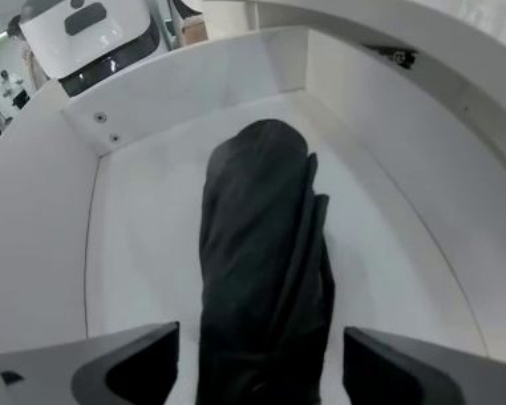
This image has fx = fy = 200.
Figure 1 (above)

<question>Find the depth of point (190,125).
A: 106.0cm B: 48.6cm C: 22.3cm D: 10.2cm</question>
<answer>C</answer>
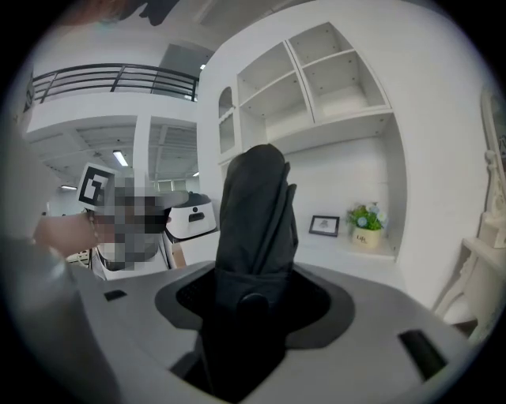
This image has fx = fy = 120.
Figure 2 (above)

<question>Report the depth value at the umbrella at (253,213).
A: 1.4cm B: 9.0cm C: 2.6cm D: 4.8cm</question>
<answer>B</answer>
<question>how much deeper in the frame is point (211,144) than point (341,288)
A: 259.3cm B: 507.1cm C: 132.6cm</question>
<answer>C</answer>
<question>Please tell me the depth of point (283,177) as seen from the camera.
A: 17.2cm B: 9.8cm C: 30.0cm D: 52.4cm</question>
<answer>B</answer>
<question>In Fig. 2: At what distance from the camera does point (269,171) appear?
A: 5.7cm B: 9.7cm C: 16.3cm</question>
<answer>B</answer>
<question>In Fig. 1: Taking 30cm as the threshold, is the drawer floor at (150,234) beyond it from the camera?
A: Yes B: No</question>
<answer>B</answer>
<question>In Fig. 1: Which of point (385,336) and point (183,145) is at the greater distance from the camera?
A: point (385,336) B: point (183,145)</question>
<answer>B</answer>
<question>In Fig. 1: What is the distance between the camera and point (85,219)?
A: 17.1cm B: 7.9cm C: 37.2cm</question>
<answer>A</answer>
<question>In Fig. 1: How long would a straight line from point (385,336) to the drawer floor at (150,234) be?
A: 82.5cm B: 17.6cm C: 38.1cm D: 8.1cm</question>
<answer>B</answer>
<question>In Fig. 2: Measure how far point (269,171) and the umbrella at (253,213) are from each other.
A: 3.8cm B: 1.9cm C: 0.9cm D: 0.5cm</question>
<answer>A</answer>
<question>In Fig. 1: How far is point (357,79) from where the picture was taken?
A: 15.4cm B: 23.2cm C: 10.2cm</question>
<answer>A</answer>
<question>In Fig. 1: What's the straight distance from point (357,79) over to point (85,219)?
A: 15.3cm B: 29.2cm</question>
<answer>B</answer>
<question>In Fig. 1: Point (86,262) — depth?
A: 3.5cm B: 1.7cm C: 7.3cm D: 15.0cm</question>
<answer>D</answer>
